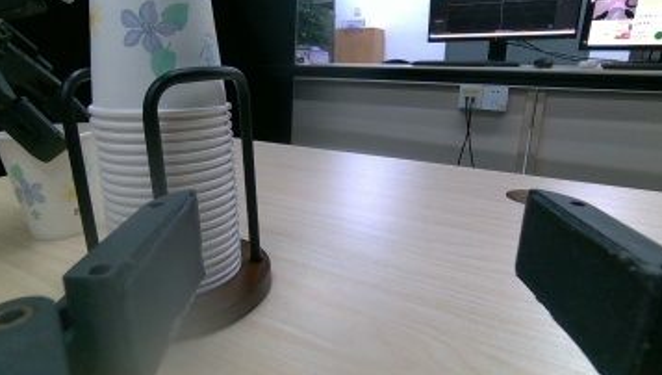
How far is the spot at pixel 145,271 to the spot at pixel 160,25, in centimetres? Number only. 15.1
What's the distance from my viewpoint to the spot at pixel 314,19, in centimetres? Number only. 391.8
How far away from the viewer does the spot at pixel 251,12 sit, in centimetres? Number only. 144.4
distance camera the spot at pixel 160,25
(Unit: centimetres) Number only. 18.2
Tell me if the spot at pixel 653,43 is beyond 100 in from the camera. no
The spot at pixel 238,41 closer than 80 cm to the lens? no
